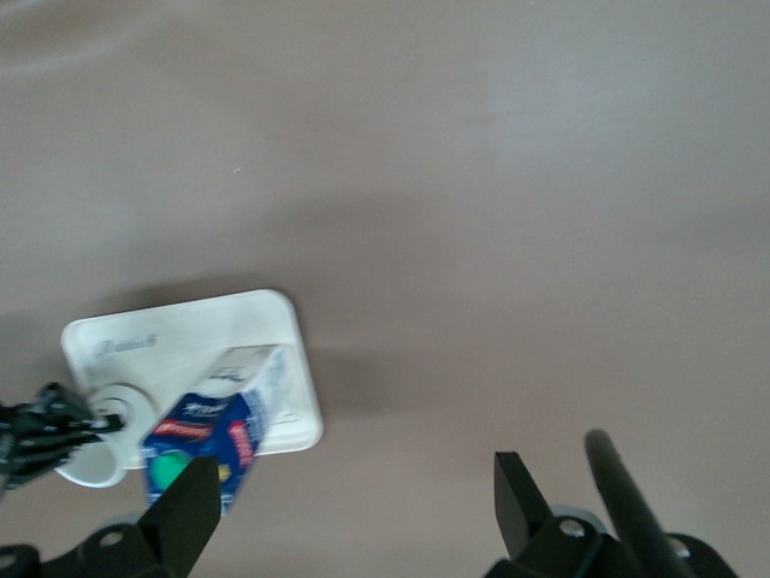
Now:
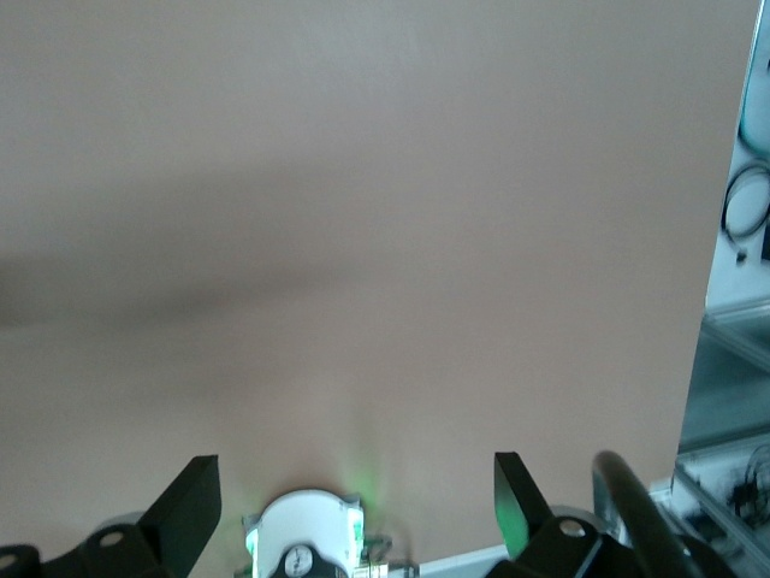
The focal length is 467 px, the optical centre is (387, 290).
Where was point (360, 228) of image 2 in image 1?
[732, 321]
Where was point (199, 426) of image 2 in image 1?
hidden
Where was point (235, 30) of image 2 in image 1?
[626, 131]
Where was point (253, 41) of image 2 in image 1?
[643, 140]
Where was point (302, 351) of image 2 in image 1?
[647, 450]
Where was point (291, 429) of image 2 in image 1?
hidden
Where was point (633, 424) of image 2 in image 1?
out of view
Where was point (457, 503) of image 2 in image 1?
out of view
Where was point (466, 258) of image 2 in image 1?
out of view
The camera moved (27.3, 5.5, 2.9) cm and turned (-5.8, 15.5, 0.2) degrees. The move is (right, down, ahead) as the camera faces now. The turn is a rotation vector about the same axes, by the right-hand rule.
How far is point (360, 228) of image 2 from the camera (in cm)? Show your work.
In image 1: (732, 321)
Lens distortion: small
Corrected for the turn = (732, 321) rotated by (5.8, -15.5, -0.2) degrees = (566, 272)
Parallax in x = 566 - 360 = 206 px
Pixels from centre = 566 - 387 = 179 px
Depth = (focal length · move right - pixels from centre · move ahead) / parallax = (467 · 27.3 - 179 · 2.9) / 206 = (12749.1 - 519.1) / 206 = 12230 / 206 = 59.4 cm
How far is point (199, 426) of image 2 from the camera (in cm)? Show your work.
In image 1: hidden, so can't triangulate
Estimated depth ≈ 64.8 cm
